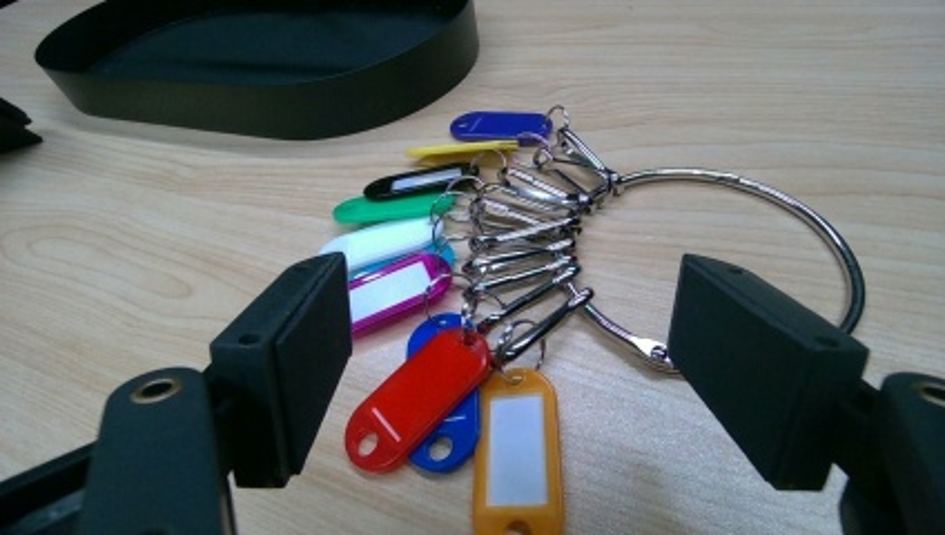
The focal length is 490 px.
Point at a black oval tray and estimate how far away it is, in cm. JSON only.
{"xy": [277, 70], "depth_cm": 29.7}
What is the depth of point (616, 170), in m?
0.19
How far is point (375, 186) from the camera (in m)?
0.20
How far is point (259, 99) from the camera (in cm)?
22.5
